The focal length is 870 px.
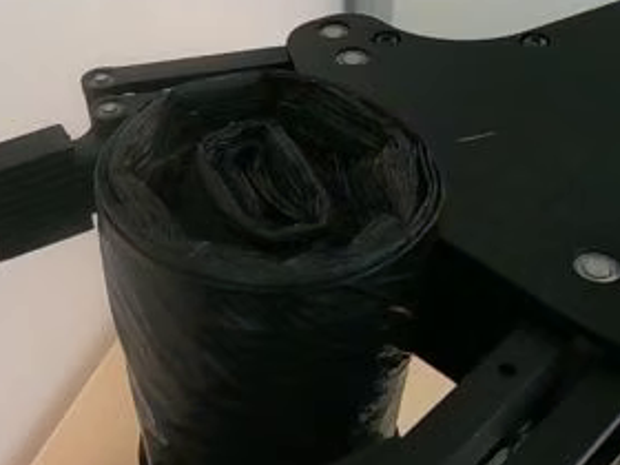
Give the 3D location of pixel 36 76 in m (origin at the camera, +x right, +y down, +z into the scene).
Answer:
(-0.103, -0.058, 0.328)

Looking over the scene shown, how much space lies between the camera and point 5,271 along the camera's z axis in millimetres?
325

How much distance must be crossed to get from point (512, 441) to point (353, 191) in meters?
0.04

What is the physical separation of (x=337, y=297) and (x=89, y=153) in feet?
0.20

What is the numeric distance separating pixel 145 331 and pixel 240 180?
27mm

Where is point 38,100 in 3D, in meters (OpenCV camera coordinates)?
(-0.104, -0.050, 0.332)

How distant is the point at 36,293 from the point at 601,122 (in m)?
0.27

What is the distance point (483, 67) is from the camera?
134 mm

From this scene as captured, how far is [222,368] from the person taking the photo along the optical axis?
0.374ft

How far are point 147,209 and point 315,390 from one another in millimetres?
35

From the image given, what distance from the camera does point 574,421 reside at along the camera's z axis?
10.0 centimetres

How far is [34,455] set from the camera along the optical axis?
358 millimetres

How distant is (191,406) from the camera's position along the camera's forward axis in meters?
0.12

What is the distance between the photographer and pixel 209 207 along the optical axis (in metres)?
0.13

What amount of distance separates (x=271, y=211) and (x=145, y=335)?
0.082 feet

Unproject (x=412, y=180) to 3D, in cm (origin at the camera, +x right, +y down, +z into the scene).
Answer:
(1.3, -0.6, 11.1)

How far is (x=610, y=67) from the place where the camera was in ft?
0.45

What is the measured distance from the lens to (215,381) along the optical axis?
12.0cm
